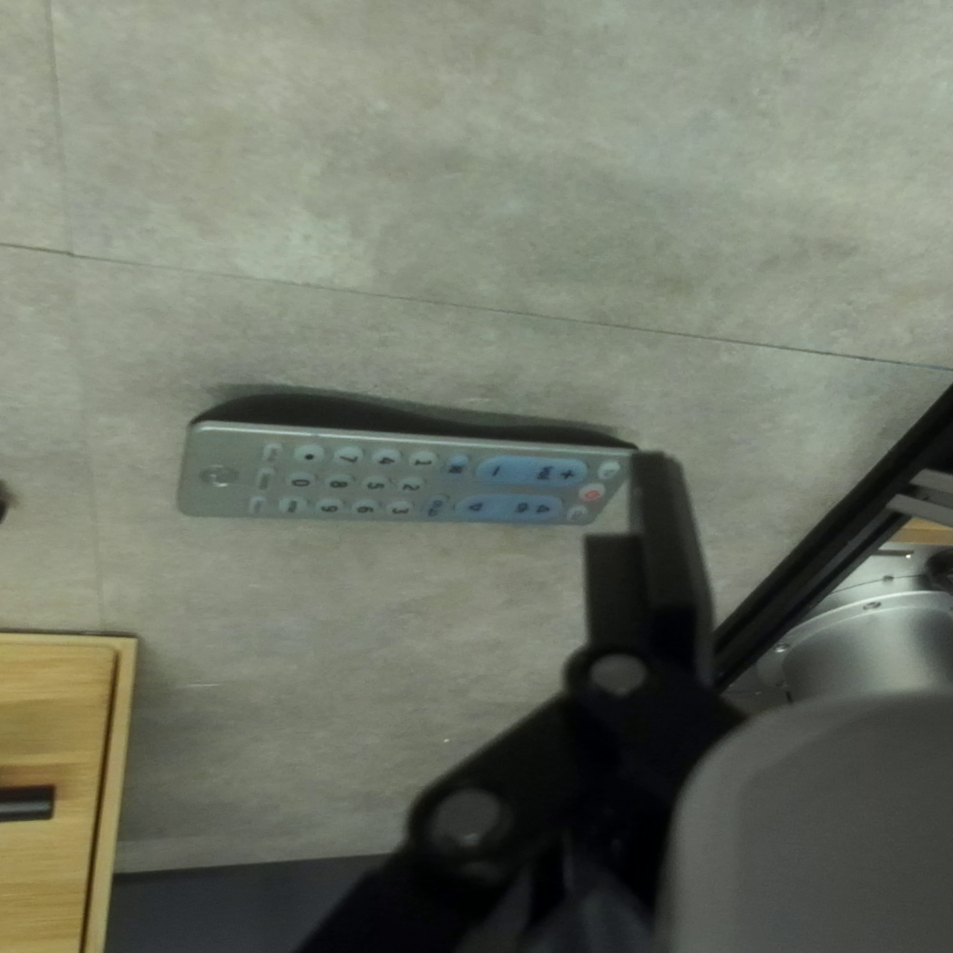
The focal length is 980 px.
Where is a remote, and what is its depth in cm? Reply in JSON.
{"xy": [295, 456], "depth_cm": 30.3}
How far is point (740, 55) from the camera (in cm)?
24.3
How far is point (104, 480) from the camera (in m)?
0.341
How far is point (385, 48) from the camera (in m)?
0.226
